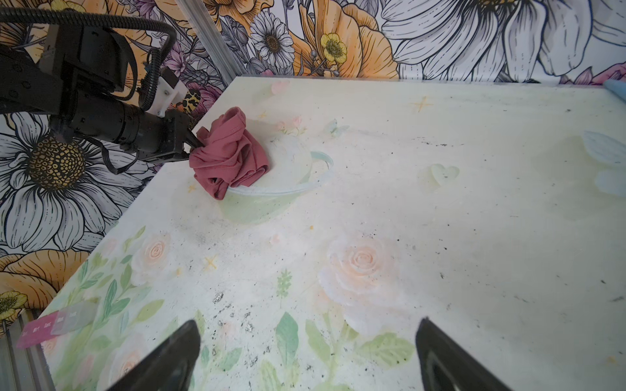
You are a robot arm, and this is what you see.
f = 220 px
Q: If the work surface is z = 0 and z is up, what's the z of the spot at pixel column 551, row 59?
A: 1.6cm
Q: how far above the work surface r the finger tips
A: 18.3cm
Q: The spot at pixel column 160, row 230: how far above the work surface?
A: 0.0cm
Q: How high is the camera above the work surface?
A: 28.4cm
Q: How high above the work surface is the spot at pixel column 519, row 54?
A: 2.3cm
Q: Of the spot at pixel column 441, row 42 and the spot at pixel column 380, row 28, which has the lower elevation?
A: the spot at pixel column 441, row 42
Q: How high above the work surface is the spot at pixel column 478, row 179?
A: 0.0cm
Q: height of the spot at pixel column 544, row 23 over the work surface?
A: 6.1cm
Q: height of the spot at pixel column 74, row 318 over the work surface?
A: 2.1cm
